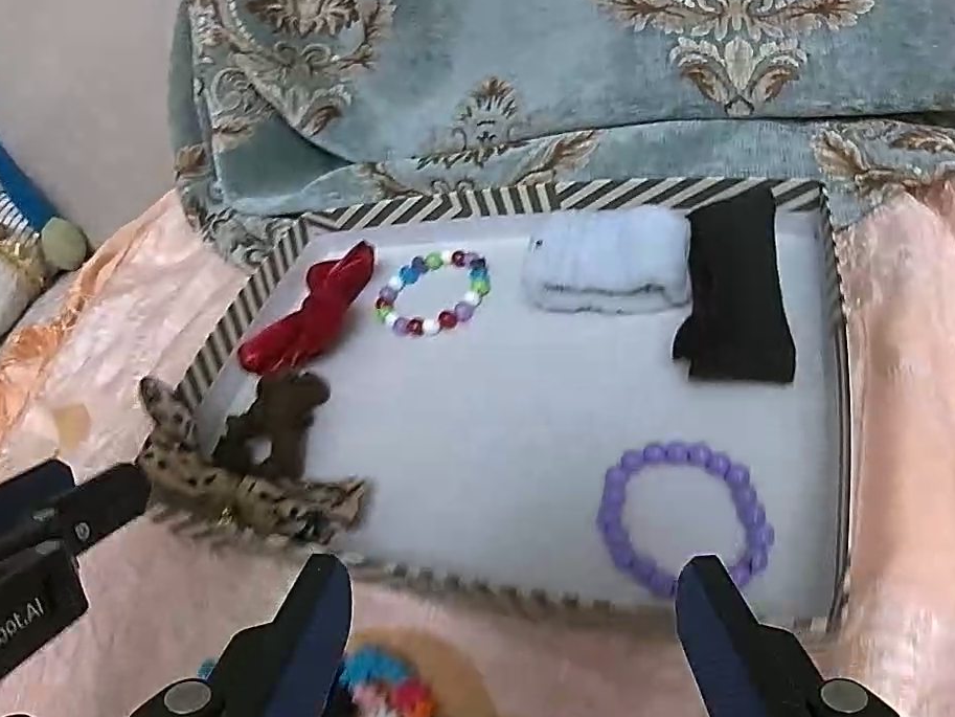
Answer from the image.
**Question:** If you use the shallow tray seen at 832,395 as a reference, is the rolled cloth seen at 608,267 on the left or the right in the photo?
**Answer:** Left.

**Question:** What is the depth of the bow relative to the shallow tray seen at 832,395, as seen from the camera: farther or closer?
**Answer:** Farther.

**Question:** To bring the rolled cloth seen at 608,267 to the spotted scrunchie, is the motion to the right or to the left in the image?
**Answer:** Left.

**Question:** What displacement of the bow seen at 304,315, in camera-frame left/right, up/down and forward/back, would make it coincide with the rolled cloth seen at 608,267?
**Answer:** Right by 16.3 centimeters / up by 1.3 centimeters / back by 6.0 centimeters.

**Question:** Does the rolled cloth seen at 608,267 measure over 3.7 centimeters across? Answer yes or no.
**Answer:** Yes.

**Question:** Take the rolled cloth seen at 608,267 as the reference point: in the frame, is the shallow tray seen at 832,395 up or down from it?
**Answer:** Down.

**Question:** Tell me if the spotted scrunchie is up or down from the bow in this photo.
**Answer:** Down.

